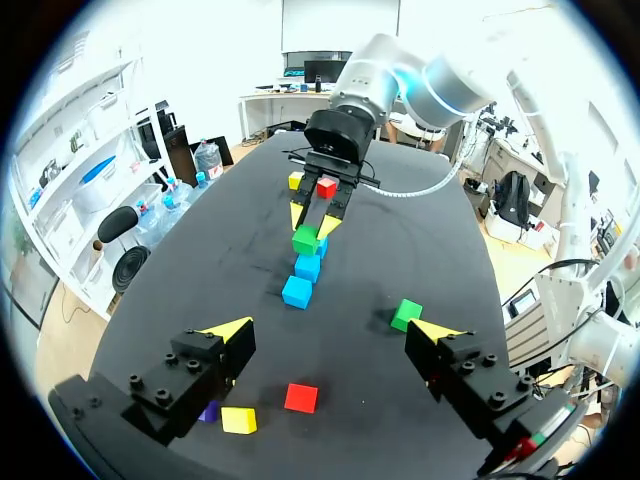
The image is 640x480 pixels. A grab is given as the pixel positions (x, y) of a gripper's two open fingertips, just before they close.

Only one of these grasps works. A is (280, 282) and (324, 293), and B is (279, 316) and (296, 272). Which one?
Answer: A

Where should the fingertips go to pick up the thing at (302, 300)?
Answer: [[280, 290], [317, 301]]

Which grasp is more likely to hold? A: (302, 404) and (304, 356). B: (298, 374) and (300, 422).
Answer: B

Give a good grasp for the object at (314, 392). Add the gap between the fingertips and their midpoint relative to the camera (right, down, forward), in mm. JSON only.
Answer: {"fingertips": [[280, 395], [326, 400]], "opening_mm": 52, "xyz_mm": [-30, 173, 189]}

